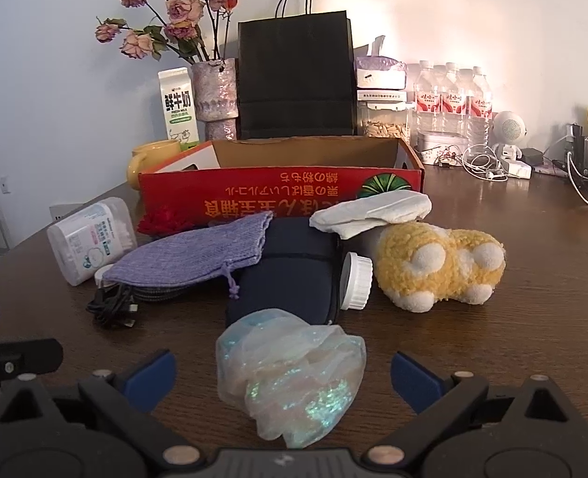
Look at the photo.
Am I right that pixel (277, 384) is closer to the camera than pixel (115, 318), or not?
Yes.
From the camera, how far is pixel (87, 409) in mm? Roughly is fine.
68
Of the two, pixel (338, 47) and pixel (201, 395), which one is farther back?
pixel (338, 47)
How far does pixel (158, 347) lie from the point of view of this shot in mm? Roughly is fine.
218
